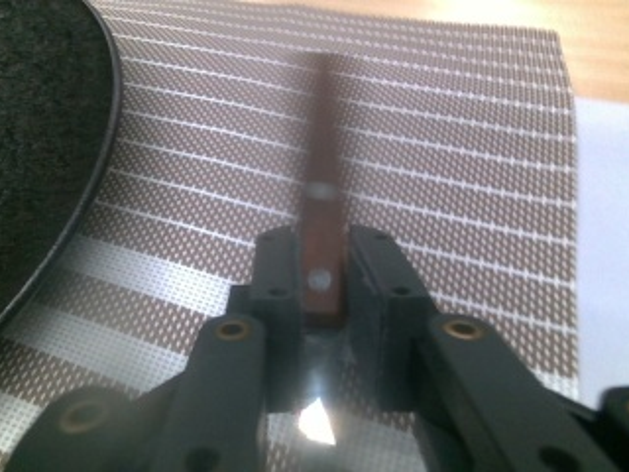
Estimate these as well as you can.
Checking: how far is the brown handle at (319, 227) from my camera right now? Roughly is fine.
0.09 m
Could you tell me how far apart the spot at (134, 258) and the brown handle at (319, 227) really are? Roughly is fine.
0.06 m
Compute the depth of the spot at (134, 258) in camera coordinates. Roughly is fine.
0.12 m
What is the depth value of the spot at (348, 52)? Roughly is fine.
0.17 m
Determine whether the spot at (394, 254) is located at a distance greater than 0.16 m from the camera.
no
